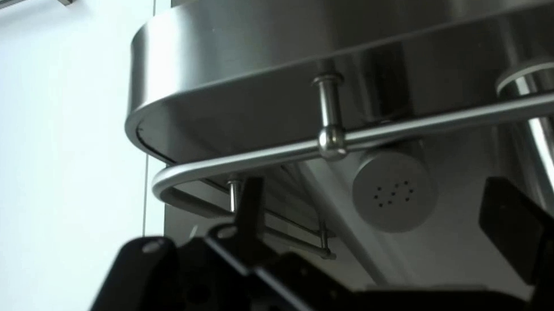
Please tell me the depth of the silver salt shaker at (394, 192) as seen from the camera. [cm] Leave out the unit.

17

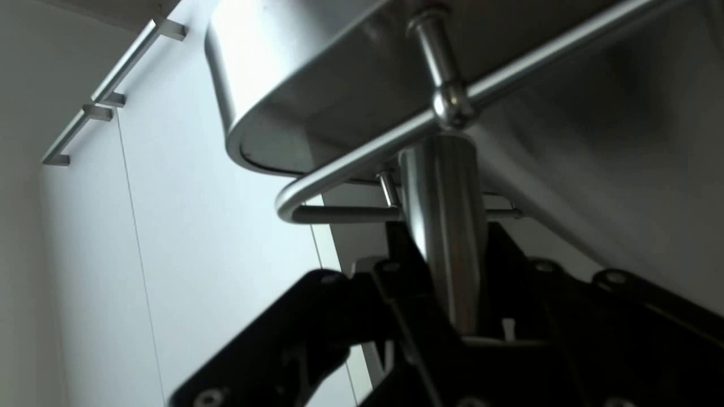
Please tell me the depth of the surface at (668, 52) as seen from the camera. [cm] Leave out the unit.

17

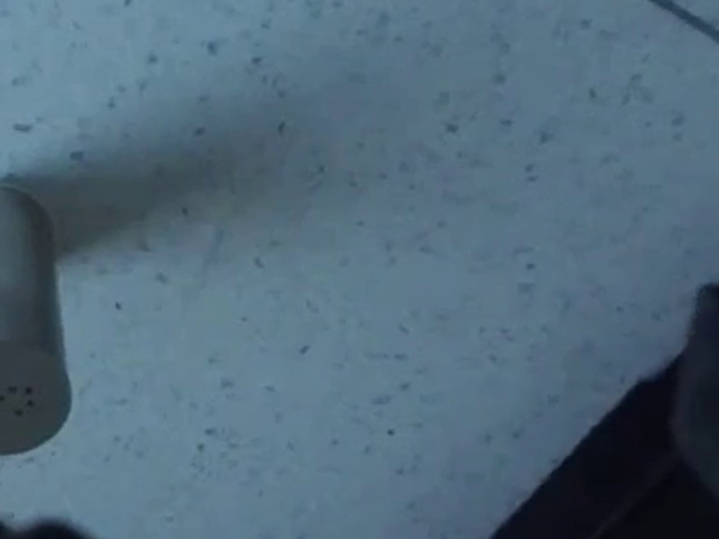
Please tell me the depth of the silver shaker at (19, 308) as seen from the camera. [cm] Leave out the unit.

31

